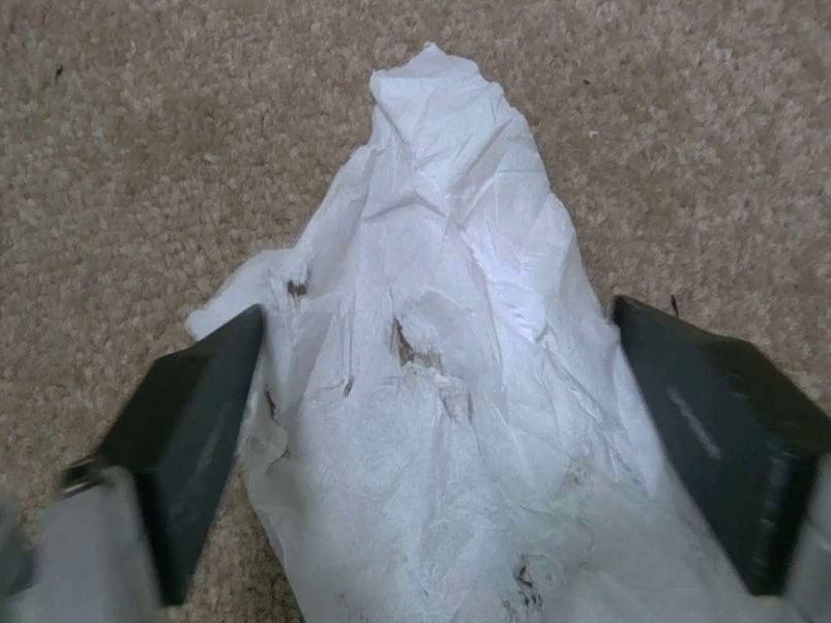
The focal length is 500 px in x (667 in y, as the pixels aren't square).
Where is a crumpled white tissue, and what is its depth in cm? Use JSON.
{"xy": [447, 382], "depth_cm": 12.0}
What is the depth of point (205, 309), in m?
0.13
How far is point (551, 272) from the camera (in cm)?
12.2
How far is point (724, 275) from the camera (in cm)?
13.2
